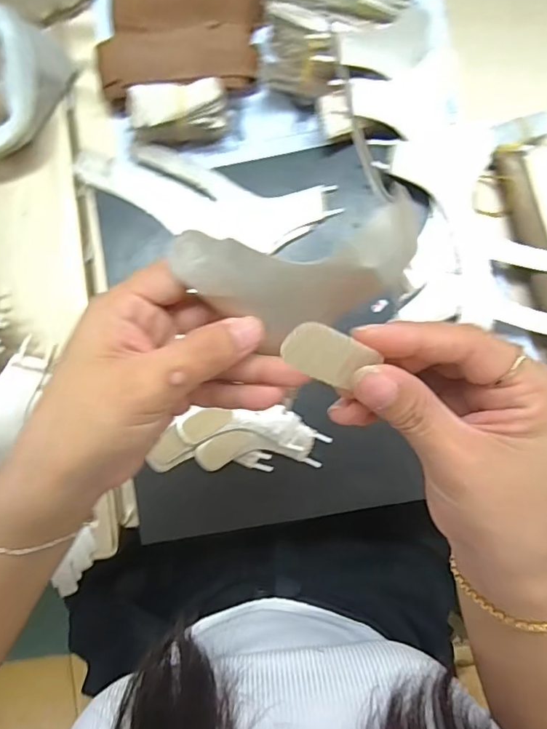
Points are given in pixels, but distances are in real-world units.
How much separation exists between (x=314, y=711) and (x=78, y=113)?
499 mm

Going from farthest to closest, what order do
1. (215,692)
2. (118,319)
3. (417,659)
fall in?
(417,659) → (215,692) → (118,319)

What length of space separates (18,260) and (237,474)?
0.28 m

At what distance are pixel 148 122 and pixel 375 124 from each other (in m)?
0.18

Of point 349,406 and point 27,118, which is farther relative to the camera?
point 27,118

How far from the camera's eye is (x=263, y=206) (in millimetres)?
423

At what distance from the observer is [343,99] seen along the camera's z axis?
0.43m

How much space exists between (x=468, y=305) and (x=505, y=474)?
0.25 metres

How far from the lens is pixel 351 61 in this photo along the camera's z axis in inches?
15.81

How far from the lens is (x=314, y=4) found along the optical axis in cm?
44.4

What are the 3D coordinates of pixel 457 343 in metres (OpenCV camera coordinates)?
(0.067, -0.007, 0.190)

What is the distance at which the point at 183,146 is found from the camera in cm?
45.5

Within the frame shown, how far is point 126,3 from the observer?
0.45m

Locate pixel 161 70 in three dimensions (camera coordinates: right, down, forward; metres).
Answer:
(-0.095, -0.244, 0.430)

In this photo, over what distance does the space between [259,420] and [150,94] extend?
0.918 feet

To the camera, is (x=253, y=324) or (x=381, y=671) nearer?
(x=253, y=324)

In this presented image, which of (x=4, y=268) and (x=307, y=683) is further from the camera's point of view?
(x=4, y=268)

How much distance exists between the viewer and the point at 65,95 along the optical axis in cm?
46.4

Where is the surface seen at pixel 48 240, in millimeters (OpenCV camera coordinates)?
(-205, -112, 455)

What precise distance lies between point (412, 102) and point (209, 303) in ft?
0.97

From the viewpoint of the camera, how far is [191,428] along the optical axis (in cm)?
40.2

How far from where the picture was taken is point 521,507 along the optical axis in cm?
19.7

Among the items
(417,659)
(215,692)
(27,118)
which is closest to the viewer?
(215,692)
